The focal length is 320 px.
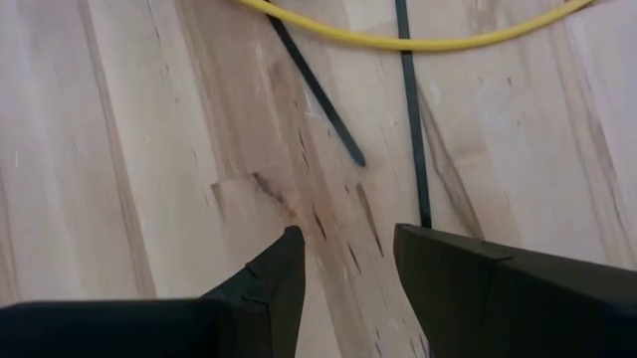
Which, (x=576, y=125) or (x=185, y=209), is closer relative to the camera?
(x=576, y=125)

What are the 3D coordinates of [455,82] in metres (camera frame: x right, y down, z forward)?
(0.061, -0.045, 0.144)

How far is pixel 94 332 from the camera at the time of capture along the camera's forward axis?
35 mm

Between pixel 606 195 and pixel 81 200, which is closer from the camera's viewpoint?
pixel 606 195

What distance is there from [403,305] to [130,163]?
6.12 inches

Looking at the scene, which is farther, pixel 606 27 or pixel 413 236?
pixel 606 27

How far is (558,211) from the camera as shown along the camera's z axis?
13.7 centimetres

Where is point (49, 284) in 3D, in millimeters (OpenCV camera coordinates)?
(-151, 58, 177)

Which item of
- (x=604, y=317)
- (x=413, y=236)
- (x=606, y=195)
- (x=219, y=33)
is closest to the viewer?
(x=604, y=317)

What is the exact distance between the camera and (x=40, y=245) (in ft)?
0.58

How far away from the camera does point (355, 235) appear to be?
0.15 meters

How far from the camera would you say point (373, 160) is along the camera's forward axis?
0.492ft

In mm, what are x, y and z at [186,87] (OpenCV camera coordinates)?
(-68, -48, 164)

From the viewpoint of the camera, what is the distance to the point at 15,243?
181mm

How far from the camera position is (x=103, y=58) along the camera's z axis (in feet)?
0.56

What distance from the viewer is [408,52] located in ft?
0.48

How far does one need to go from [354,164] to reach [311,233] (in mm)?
39

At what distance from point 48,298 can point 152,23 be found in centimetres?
16.2

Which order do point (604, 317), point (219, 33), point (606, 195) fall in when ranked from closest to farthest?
point (604, 317) < point (606, 195) < point (219, 33)

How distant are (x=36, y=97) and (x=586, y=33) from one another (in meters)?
0.28

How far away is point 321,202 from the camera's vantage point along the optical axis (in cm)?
15.4

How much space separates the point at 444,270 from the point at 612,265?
0.11 metres

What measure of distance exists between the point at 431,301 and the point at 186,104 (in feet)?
0.47
